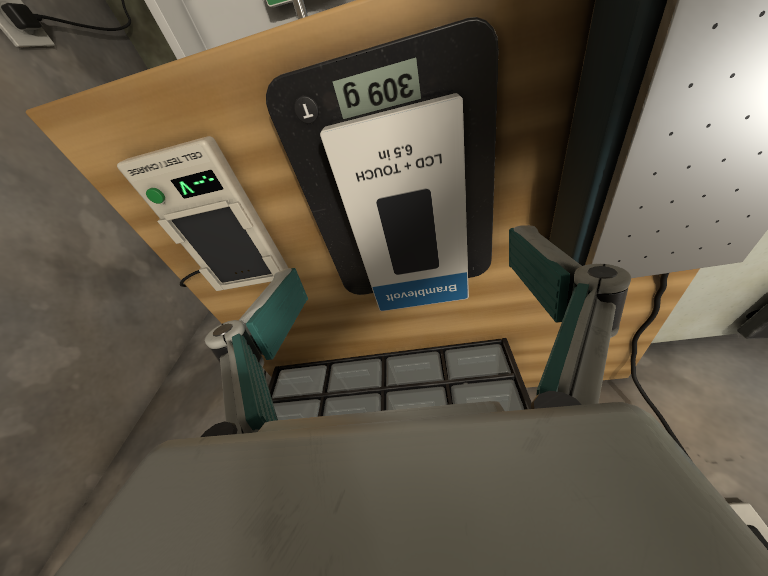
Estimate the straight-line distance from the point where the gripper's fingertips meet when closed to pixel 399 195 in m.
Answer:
0.09

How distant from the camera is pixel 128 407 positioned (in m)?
0.65

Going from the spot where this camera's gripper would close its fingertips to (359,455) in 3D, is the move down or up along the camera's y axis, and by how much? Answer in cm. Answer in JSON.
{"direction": "down", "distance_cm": 3.9}

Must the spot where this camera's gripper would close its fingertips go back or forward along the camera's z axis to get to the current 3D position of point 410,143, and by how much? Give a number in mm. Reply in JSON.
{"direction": "forward", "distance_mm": 32}

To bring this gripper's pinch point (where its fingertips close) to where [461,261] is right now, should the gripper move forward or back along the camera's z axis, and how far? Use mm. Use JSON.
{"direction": "forward", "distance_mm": 102}

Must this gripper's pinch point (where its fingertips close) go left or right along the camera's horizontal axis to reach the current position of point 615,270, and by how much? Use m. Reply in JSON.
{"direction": "right", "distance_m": 0.075}

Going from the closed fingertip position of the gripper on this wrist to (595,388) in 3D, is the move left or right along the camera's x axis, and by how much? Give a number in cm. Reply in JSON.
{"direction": "right", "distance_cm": 4.7}

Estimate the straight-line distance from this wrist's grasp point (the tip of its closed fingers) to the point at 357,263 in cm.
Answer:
14.4

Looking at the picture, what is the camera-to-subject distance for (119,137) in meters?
0.24

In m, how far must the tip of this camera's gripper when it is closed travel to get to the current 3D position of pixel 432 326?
0.25

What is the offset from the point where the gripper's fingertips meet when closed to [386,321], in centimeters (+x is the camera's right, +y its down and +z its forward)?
(-0.6, 5.9, 22.9)

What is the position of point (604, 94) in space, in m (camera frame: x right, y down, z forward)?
(0.143, -0.126, 0.183)

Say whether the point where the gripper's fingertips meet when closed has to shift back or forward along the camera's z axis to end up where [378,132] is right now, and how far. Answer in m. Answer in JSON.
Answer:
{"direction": "forward", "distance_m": 0.027}

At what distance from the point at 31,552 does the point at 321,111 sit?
83.8 cm

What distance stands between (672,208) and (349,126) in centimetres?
24.3

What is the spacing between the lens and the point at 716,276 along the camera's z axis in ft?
1.32

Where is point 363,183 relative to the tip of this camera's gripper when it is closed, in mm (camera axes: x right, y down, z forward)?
(-26, -72, 52)

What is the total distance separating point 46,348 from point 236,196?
604mm

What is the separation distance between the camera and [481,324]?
40.3cm

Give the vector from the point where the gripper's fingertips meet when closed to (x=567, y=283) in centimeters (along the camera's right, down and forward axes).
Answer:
(6.3, 0.9, -6.0)
